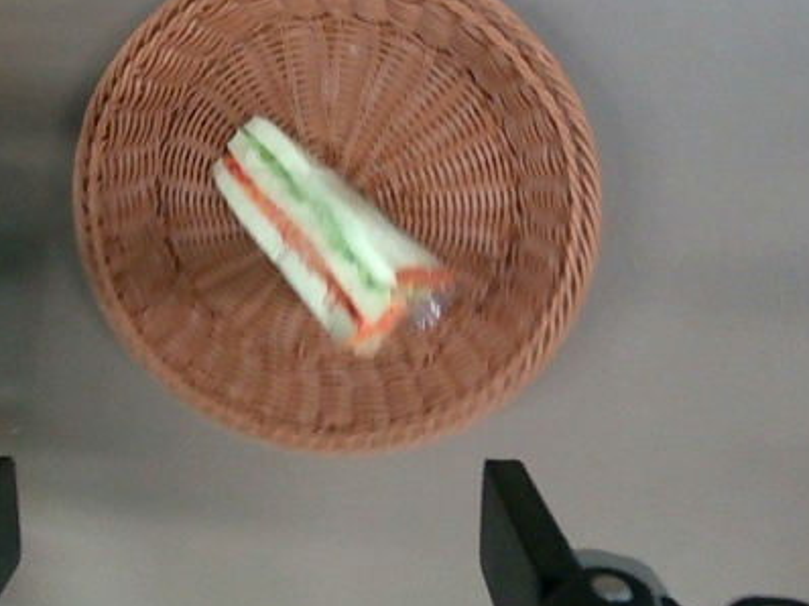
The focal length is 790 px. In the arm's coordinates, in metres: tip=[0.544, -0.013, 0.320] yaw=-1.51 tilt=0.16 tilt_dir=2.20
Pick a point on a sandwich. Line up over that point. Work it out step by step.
Sandwich: at (324, 238)
Going straight down, the gripper lands at: (361, 175)
Gap right in the image ~ -0.013 m
Gap up in the image ~ -0.017 m
Image right, in the arm's axes = (cos(yaw), sin(yaw)) = (cos(-1.51), sin(-1.51)) = (0.061, -0.998)
Image up, in the arm's axes = (-sin(yaw), cos(yaw)) = (0.998, 0.061)
Move = gap right * image right + gap up * image up = -0.013 * (0.061, -0.998) + (-0.017) * (0.998, 0.061) = (-0.018, 0.012) m
Target = tip + move = (0.544, -0.013) + (-0.018, 0.012) = (0.526, -0.001) m
Distance to move = sqrt((-0.018)**2 + 0.012**2) = 0.022 m
Lined up already (within 0.02 m)? 0.022 >= 0.02, so no
